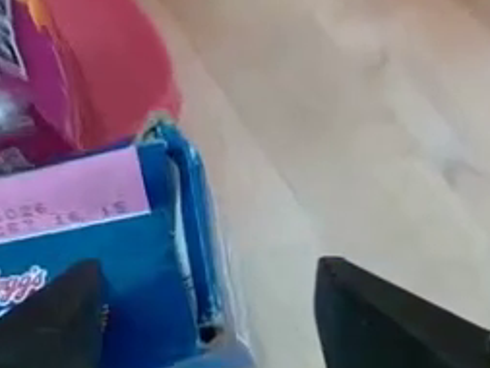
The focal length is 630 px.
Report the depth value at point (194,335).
Roughly 3.9 inches from the viewpoint.
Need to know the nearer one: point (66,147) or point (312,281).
Point (66,147) is in front.
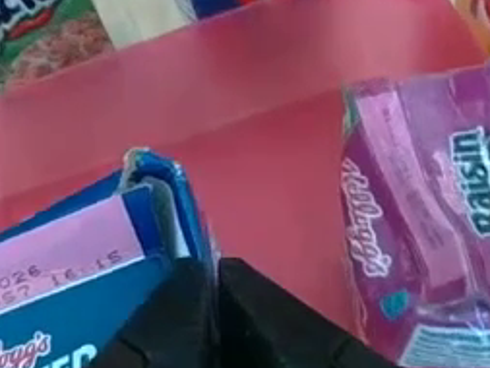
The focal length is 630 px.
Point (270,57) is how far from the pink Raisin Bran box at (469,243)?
Around 6.6 inches.
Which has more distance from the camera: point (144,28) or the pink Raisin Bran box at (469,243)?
Point (144,28) is farther.
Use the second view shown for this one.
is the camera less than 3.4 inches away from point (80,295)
Nope
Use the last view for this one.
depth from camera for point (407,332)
It's roughly 6.1 inches from the lens.
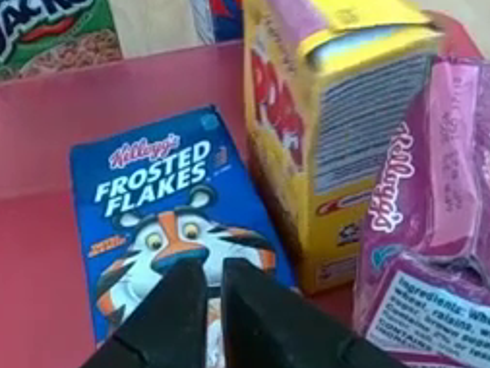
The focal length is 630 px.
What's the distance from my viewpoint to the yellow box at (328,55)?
6.9 inches or so.
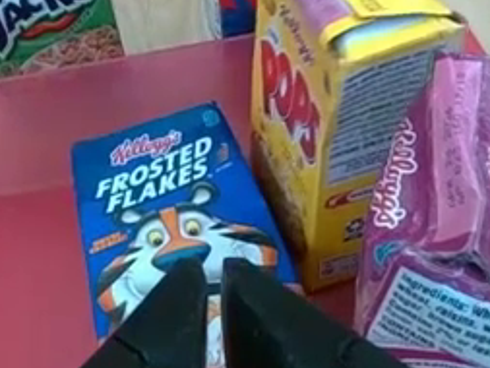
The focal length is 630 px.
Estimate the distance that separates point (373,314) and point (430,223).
Around 1.1 inches, point to point.
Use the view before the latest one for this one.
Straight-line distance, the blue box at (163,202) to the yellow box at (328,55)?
~4.0 inches
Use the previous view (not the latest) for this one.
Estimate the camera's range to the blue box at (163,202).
9.9 inches from the camera.
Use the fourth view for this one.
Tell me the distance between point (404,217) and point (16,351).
That's roughly 7.0 inches.
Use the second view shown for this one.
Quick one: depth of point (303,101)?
Estimated at 13.0 inches.
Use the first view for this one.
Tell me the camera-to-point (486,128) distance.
Maybe 9.2 inches.
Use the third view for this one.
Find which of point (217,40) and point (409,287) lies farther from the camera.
That's point (217,40).
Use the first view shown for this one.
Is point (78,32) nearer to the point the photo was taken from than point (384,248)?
Nope
